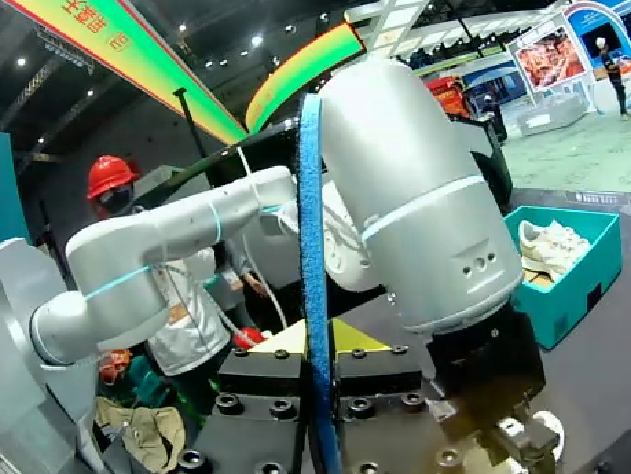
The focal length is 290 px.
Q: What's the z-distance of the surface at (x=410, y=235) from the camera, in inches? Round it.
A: 6 inches
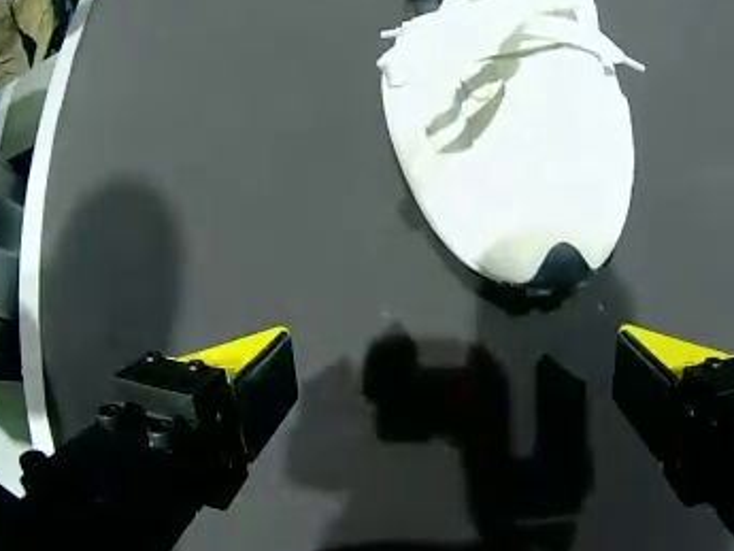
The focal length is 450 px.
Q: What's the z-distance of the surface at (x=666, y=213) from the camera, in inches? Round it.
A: 7 inches
